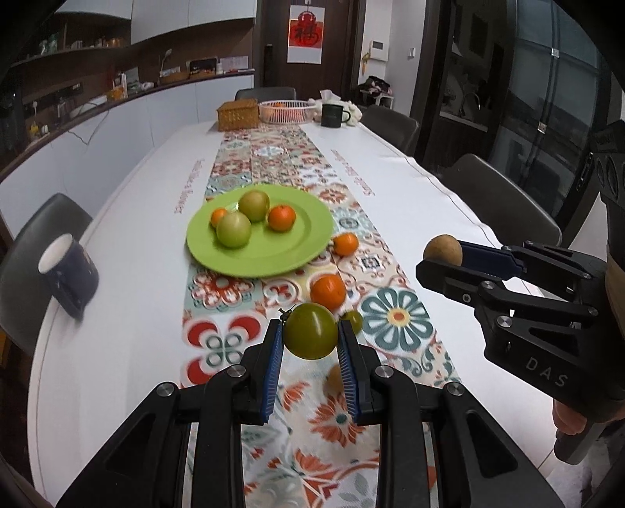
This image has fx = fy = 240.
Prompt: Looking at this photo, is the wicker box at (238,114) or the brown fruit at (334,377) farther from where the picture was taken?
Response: The wicker box.

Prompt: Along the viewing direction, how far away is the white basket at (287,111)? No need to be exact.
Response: 80 centimetres.

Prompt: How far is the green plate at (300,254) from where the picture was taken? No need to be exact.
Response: 30 centimetres.

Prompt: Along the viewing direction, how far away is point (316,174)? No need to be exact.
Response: 51 centimetres.

